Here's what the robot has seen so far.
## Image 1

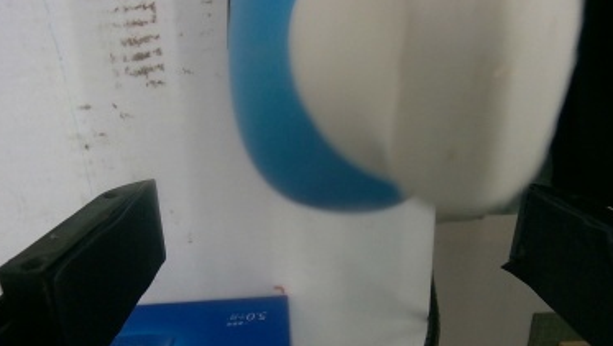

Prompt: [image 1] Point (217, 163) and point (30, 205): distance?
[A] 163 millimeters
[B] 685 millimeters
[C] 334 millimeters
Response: A

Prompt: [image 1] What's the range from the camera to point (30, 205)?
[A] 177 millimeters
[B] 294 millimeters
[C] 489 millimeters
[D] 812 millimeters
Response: B

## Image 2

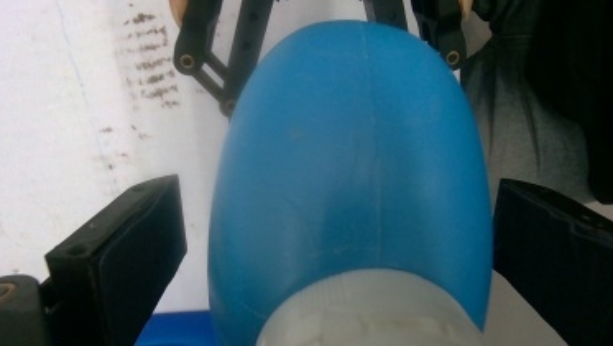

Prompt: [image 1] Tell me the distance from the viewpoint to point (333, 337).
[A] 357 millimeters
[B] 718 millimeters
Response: A

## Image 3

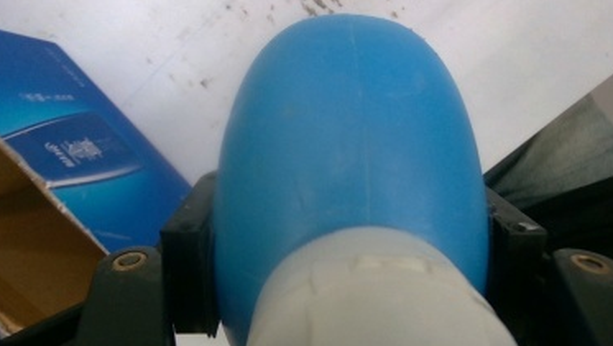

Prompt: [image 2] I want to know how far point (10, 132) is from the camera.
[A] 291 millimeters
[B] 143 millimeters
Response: A

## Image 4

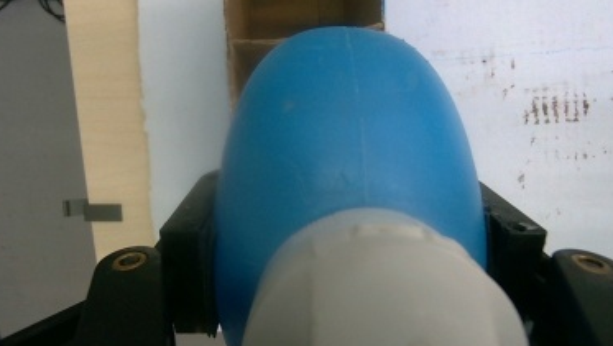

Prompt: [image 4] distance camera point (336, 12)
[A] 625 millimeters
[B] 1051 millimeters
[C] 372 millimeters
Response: C

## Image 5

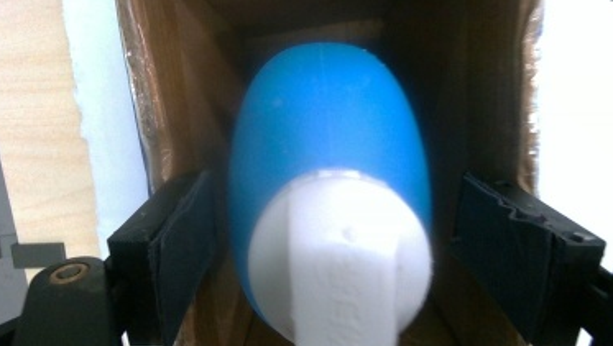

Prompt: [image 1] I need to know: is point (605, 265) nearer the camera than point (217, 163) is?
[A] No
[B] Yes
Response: B

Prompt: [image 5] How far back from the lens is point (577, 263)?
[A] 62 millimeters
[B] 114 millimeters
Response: A

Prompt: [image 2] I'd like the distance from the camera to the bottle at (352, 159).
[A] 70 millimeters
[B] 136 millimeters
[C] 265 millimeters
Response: A

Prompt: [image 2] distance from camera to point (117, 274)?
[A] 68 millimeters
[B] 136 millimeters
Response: A

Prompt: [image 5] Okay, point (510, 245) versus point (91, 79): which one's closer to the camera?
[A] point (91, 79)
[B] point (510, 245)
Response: B

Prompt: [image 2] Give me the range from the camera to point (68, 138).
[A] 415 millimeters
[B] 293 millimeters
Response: B

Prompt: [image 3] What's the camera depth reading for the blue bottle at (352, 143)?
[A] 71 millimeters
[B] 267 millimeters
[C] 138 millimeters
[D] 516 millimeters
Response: A

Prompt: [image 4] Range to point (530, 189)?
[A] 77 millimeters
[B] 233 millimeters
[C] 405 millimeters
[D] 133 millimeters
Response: C

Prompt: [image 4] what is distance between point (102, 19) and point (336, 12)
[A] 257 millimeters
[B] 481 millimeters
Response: A

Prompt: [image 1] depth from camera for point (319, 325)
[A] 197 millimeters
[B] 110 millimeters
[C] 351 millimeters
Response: C

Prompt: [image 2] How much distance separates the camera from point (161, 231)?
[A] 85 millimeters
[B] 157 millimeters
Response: A

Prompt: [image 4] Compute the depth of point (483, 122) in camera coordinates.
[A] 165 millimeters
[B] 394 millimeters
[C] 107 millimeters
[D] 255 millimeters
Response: B

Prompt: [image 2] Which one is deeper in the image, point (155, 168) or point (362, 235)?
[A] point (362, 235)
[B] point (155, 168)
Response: B

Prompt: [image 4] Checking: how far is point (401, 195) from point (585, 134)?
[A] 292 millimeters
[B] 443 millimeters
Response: B

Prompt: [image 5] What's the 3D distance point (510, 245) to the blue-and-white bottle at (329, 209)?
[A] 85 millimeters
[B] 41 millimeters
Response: B

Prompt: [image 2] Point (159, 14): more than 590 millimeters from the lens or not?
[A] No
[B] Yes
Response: A

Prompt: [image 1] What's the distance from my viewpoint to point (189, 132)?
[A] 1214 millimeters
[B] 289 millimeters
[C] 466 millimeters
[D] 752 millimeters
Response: B

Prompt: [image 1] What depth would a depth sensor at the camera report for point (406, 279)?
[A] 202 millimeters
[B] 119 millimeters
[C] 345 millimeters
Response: C

